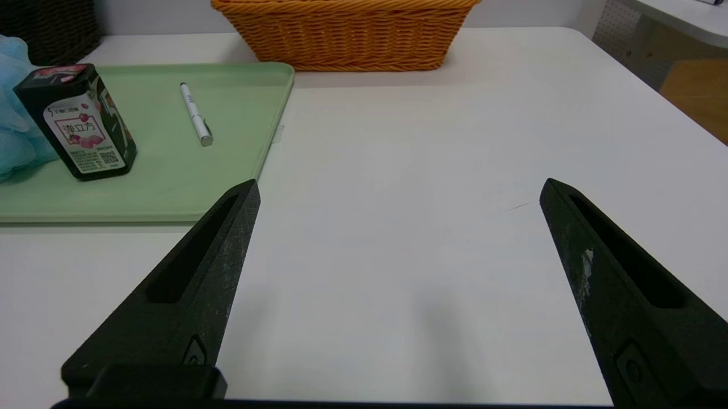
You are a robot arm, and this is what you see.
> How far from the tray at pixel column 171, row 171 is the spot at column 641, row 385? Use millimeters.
It comes to 322 millimeters.
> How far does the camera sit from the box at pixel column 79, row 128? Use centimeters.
Estimated at 26.6 centimeters.
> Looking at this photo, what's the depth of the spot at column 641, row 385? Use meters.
Maybe 0.070 meters.
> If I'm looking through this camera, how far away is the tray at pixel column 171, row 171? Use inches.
I'd estimate 11.9 inches.
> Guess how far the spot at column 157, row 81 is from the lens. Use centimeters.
Roughly 43.0 centimeters from the viewpoint.
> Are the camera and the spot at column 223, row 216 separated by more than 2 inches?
Yes
